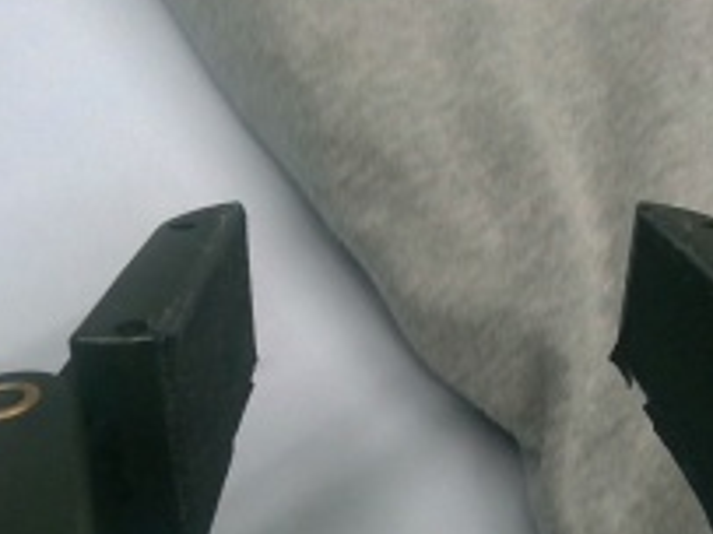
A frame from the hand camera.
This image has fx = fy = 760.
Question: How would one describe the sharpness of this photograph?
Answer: The photograph is somewhat blurry and lacks fine detail.

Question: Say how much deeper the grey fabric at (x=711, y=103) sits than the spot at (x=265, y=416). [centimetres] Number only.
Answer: 5.1

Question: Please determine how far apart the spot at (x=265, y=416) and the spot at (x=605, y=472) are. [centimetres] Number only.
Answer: 5.7

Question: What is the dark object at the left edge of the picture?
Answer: It is one of the gripper's black fingers.

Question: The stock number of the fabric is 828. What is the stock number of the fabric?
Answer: 828

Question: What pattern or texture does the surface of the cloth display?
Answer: A mottled, heathered texture

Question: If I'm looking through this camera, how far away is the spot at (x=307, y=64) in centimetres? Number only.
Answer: 14.6

